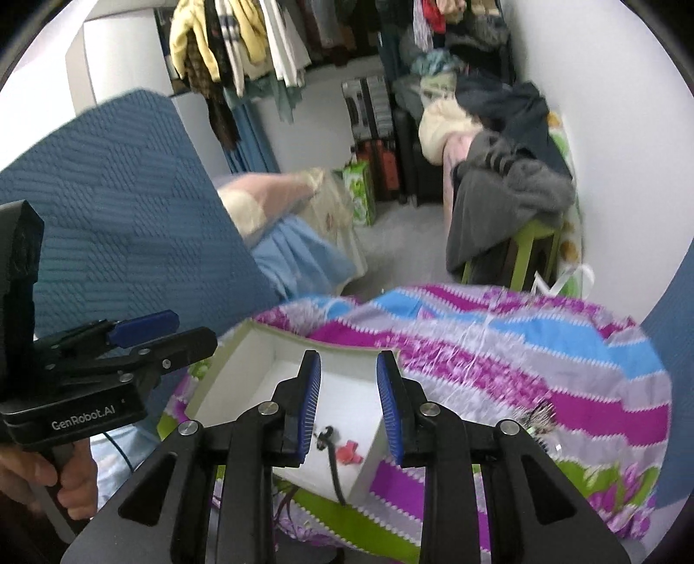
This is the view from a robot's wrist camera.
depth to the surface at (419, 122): 46.6 in
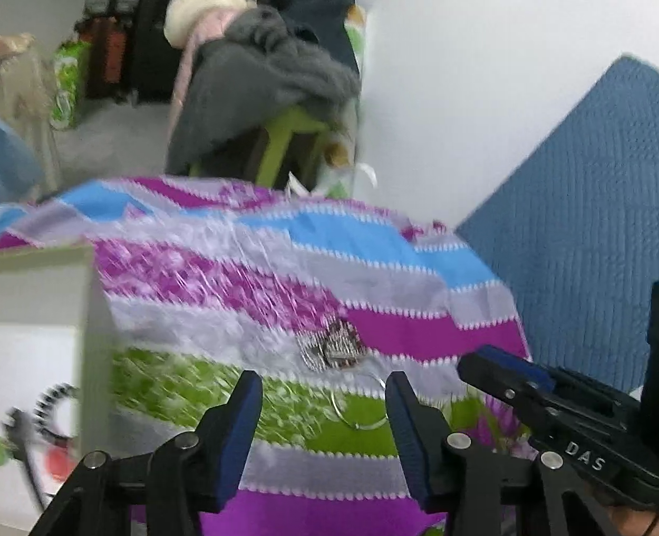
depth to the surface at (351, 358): 12.4 in
